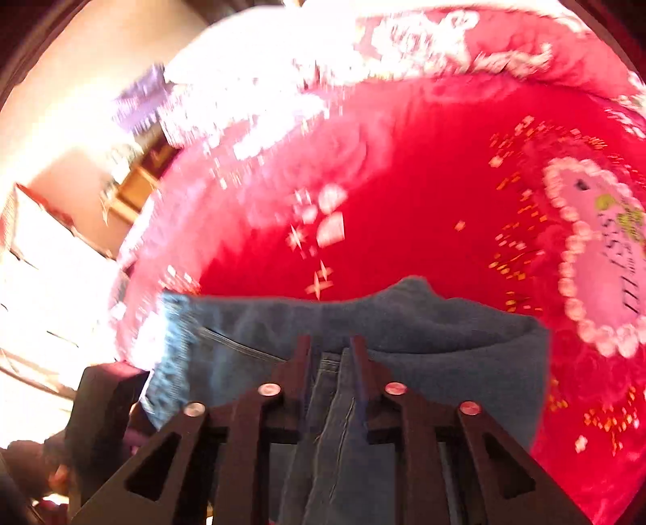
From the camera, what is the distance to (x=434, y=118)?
27.7cm

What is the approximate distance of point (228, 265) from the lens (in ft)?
1.05

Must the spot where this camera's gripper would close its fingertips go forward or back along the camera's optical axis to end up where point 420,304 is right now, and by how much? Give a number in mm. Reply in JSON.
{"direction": "forward", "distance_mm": 43}

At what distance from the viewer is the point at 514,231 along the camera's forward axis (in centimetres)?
17.9

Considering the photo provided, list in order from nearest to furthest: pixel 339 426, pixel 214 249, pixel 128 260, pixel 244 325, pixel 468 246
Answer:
1. pixel 339 426
2. pixel 468 246
3. pixel 244 325
4. pixel 214 249
5. pixel 128 260

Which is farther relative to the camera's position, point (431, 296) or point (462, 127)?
point (462, 127)

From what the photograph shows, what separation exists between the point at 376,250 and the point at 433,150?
0.15 metres

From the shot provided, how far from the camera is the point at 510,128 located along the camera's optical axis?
0.22m

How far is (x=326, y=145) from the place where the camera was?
13.46 inches

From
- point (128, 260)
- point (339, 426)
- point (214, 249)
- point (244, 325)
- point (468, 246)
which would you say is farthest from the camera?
point (128, 260)

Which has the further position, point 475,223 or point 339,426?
point 475,223

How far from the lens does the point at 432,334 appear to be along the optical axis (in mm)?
156

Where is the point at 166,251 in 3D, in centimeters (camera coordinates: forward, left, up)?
(44.2, 34.1, 5.7)

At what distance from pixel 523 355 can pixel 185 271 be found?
44.8cm

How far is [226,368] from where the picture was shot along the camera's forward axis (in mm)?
213

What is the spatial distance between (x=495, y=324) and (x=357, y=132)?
1.047 ft

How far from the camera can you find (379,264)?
22.5 cm

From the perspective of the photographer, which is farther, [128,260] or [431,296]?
[128,260]

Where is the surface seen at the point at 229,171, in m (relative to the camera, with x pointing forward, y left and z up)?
(0.450, 0.203, 0.219)

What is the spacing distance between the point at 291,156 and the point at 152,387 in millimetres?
404

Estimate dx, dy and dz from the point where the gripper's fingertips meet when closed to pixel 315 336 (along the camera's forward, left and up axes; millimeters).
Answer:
(65, 11, -10)

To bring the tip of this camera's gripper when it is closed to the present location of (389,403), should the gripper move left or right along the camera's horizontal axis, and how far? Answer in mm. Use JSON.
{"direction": "right", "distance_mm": 19}

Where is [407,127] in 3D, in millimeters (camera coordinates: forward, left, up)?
(290, -111, 212)

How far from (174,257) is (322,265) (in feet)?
1.08

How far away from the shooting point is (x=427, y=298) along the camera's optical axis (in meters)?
0.17

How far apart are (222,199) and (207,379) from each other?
1.049ft

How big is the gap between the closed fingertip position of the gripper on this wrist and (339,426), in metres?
0.08
